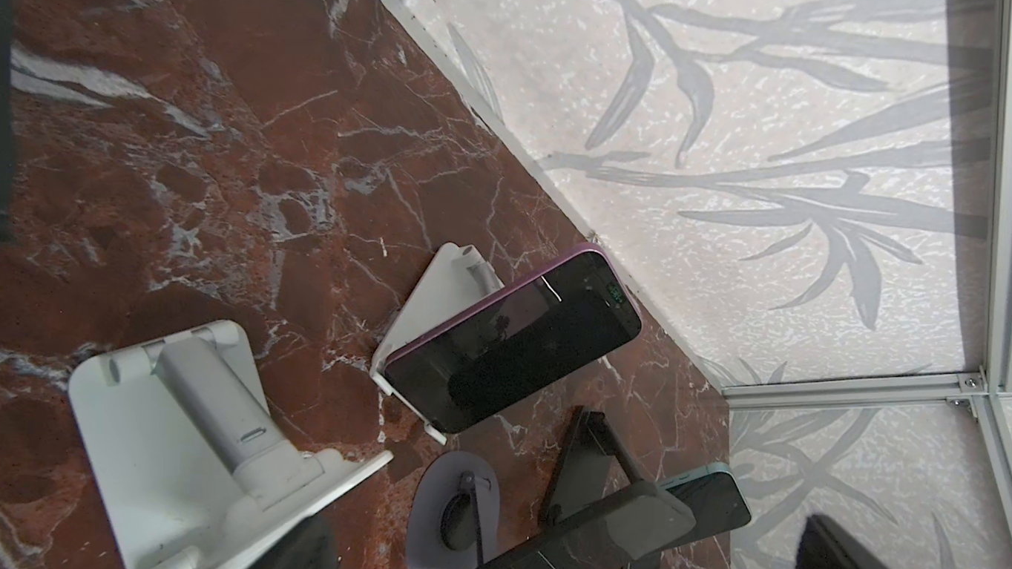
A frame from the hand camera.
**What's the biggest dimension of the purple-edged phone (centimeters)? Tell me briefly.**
Looks like 14.3cm.

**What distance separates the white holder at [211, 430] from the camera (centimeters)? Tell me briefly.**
The white holder at [211, 430] sits about 18.9cm away.

